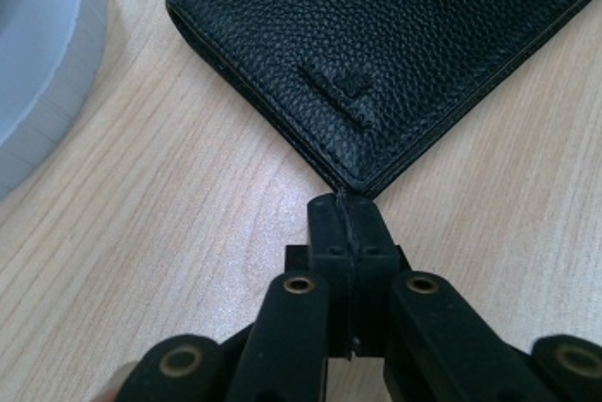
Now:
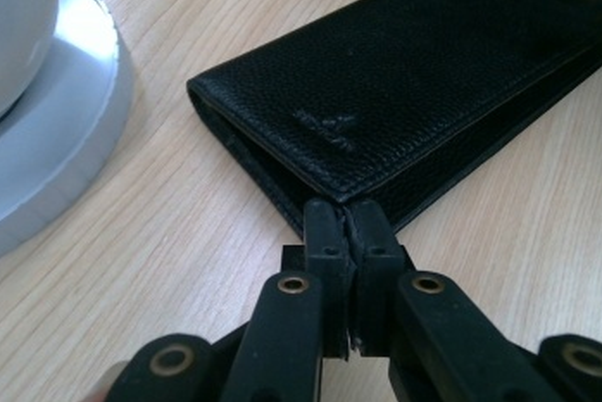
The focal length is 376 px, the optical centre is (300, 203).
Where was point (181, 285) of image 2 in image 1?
[181, 222]
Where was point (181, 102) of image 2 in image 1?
[162, 19]
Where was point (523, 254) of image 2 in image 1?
[573, 160]
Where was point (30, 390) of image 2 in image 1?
[39, 337]
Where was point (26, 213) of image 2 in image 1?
[6, 157]
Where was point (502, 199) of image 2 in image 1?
[548, 96]
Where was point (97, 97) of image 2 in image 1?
[63, 20]
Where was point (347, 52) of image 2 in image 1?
out of view
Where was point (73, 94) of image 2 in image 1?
[36, 19]
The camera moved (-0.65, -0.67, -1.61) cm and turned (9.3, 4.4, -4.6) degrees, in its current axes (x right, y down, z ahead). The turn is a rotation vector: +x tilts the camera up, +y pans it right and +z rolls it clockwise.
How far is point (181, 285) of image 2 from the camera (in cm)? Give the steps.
In image 1: (181, 222)
Lens distortion: small
With the camera's turn undone = (181, 222) rotated by (-9.3, -4.4, 4.6) degrees = (142, 274)
Parallax in x = 142 - 181 = -39 px
Pixels from centre = 142 - 300 = -158 px
Depth = (focal length × move right - pixels from centre × move ahead) / parallax = (376 × (-0.65) - (-158) × (-1.61)) / (-39) = (-244.4 - 254.38) / (-39) = -498.78 / (-39) = 12.8 cm
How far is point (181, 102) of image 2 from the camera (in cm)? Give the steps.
In image 1: (162, 19)
Lens distortion: small
With the camera's turn undone = (162, 19) rotated by (-9.3, -4.4, 4.6) degrees = (151, 75)
Parallax in x = 151 - 181 = -30 px
Pixels from centre = 151 - 300 = -149 px
Depth = (focal length × move right - pixels from centre × move ahead) / parallax = (376 × (-0.65) - (-149) × (-1.61)) / (-30) = (-244.4 - 239.89) / (-30) = -484.29 / (-30) = 16.1 cm
